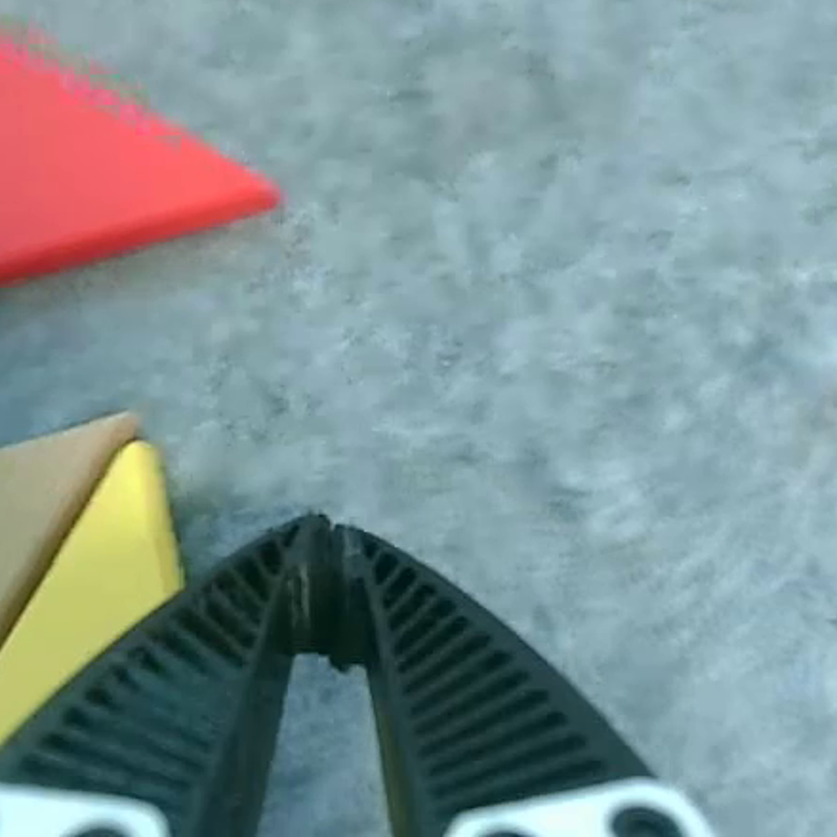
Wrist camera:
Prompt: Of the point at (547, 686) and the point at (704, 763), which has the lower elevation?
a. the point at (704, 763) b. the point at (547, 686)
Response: a

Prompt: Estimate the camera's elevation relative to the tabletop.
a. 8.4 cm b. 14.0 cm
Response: b

